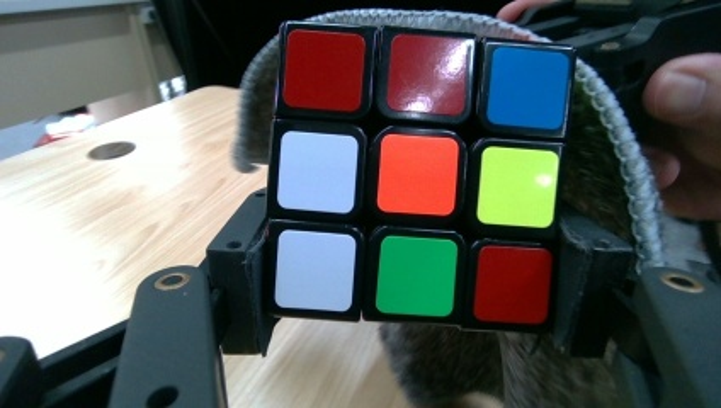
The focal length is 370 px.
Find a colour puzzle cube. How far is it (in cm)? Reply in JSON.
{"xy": [422, 119], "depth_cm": 7.6}
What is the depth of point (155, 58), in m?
1.686
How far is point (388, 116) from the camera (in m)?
0.077
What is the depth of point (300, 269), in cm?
8.0
